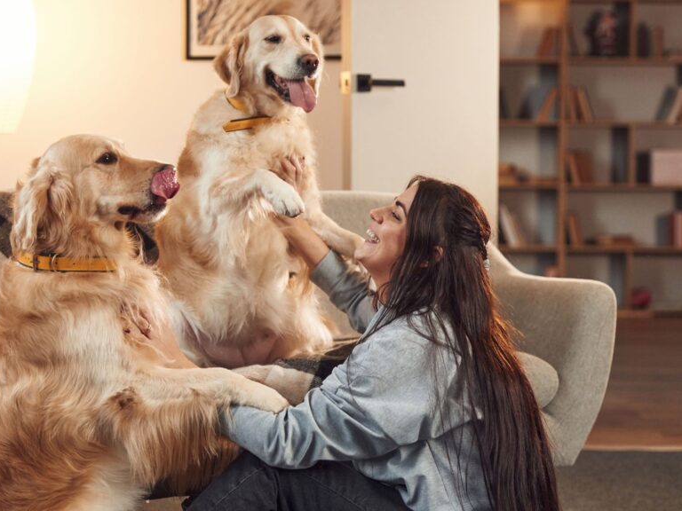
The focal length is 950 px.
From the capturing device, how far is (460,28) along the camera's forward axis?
4.30 m

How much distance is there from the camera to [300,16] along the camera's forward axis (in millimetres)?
5051

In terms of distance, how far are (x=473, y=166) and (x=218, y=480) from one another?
294cm

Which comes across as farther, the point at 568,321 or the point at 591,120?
the point at 591,120

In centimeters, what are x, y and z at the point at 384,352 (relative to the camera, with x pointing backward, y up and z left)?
(-156, -16, -7)

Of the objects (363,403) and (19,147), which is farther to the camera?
(19,147)

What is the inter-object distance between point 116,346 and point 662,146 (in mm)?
6192

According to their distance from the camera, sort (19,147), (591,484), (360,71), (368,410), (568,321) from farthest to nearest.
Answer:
(19,147) > (360,71) > (591,484) > (568,321) > (368,410)

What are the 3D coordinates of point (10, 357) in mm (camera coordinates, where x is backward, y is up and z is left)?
(-1647, -179, 578)

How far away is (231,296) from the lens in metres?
2.07

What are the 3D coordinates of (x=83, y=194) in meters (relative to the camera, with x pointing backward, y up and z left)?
(-1.66, 0.11, 0.45)

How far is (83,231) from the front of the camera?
168 centimetres

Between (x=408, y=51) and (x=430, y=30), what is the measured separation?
141mm

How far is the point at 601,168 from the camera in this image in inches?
278

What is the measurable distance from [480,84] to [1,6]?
87.6 inches

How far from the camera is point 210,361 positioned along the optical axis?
7.02 ft

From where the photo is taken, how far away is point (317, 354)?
2.11 m

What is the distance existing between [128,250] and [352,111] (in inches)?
100

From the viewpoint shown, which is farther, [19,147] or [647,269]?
[647,269]

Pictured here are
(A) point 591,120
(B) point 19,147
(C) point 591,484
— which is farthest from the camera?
(A) point 591,120

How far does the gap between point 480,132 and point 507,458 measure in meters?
2.92

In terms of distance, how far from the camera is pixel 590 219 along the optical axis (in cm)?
713

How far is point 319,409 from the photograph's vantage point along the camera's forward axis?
158cm
